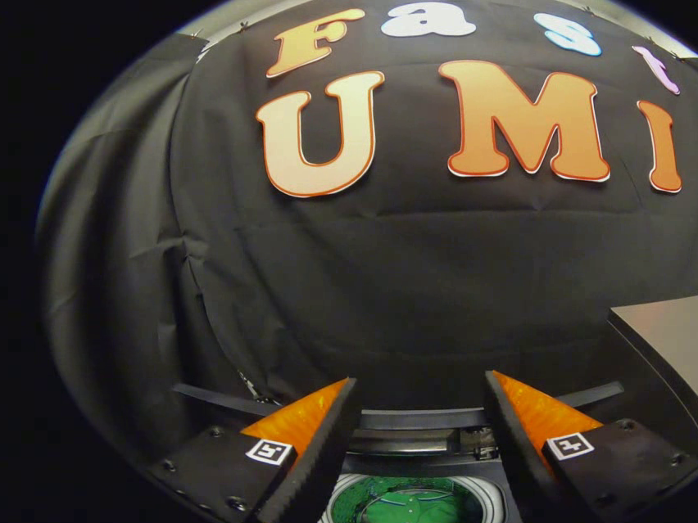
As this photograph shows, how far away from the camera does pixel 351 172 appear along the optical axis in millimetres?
525

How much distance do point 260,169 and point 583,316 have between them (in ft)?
2.99

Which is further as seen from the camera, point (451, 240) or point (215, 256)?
point (215, 256)

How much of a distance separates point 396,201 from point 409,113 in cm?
22.0

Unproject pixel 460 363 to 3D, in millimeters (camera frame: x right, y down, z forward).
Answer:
(272, 305, 584)

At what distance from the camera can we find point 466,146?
1.410 ft

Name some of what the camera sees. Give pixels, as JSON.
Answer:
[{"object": "washing machine lid", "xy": [455, 420]}, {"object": "clothes", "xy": [419, 520]}]

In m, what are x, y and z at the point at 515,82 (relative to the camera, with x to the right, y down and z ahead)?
(0.306, -0.456, 0.343)

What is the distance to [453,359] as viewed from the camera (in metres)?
0.59

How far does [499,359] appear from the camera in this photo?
0.55m

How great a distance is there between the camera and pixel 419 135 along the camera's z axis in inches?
17.93

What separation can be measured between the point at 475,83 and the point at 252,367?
103.9 centimetres

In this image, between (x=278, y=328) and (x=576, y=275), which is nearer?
(x=576, y=275)

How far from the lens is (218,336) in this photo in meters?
0.68

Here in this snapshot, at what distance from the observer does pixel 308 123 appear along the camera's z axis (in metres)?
0.52

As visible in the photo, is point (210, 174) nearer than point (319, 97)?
No

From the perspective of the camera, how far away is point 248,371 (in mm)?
729

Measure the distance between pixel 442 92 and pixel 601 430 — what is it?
608 mm
